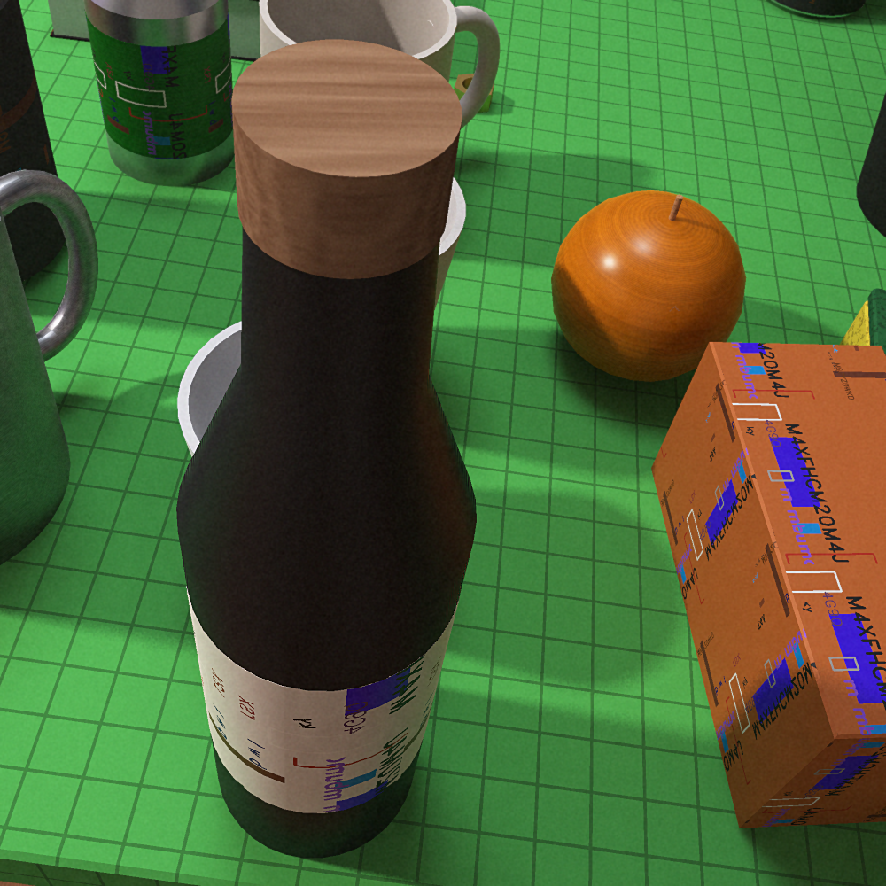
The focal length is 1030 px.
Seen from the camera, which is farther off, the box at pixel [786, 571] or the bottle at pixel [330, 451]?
box
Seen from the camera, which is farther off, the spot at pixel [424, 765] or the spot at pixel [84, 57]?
spot at pixel [84, 57]
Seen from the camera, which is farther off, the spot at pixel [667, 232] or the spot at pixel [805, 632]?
spot at pixel [667, 232]
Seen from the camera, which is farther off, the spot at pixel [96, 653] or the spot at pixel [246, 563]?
spot at pixel [96, 653]
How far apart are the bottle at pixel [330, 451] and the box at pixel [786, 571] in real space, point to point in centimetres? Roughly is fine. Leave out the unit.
17
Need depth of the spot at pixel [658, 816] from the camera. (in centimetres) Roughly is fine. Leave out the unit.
32
